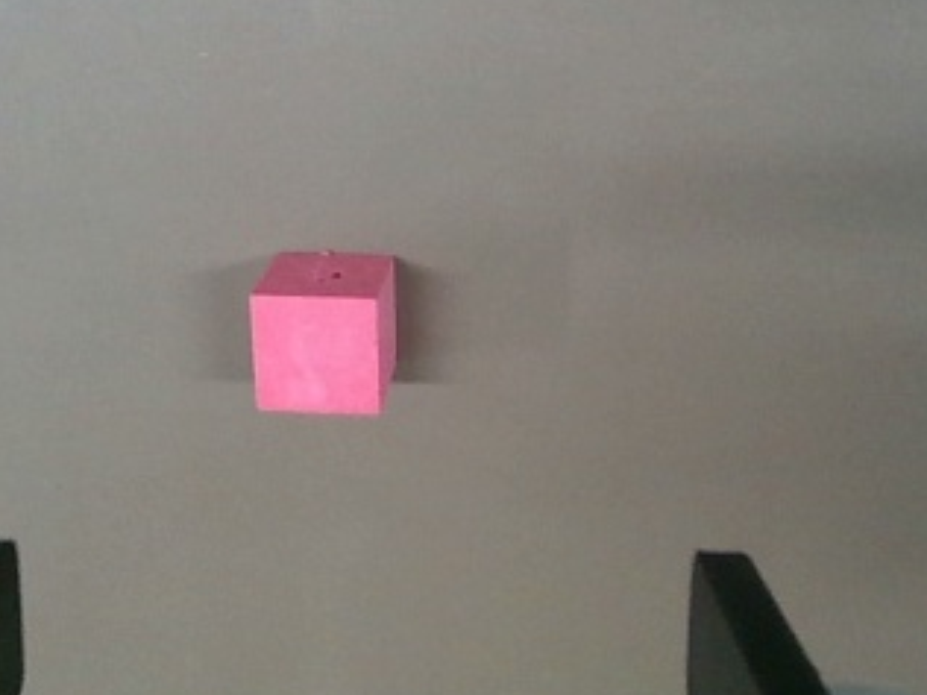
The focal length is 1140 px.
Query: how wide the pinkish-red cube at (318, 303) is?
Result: 6.5 cm
